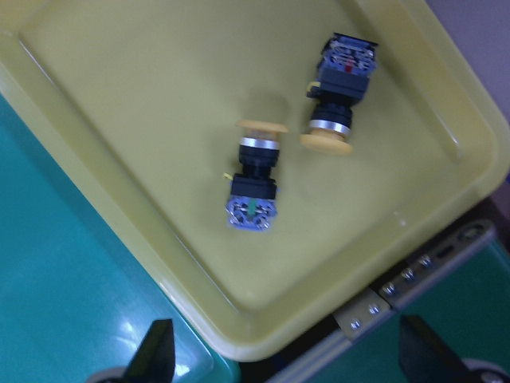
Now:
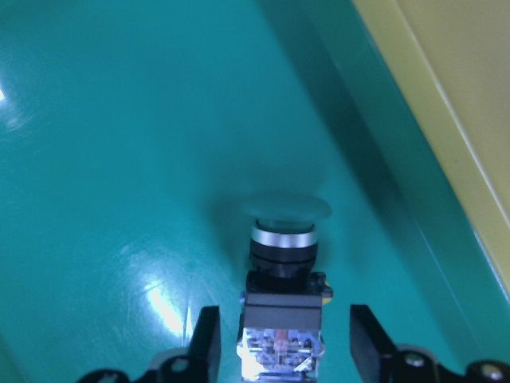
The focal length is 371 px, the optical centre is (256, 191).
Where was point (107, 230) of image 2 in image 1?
out of view
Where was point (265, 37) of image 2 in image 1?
[2, 129]
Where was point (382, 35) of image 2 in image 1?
[72, 119]
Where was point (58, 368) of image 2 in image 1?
out of view
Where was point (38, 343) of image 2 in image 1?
out of view
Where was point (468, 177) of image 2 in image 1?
[122, 199]
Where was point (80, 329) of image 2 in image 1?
out of view
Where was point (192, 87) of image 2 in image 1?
out of view
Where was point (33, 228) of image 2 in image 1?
out of view
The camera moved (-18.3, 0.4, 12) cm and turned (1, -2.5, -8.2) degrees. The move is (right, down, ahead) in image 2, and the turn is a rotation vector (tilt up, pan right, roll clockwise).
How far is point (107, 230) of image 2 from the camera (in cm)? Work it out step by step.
In image 1: out of view, so can't triangulate
Depth: about 19.0 cm
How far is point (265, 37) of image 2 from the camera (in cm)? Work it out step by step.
In image 1: (2, 129)
Lens distortion: small
Corrected for the turn = (2, 129) rotated by (-1, 2.5, 8.2) degrees = (36, 104)
Parallax in x = 36 - 265 = -229 px
Pixels from centre = 36 - 256 = -220 px
Depth = (focal length * move right - pixels from centre * move ahead) / parallax = (371 * (-18.3) - (-220) * 12) / (-229) = (-6789.3 - (-2640)) / (-229) = -4149.3 / (-229) = 18.1 cm
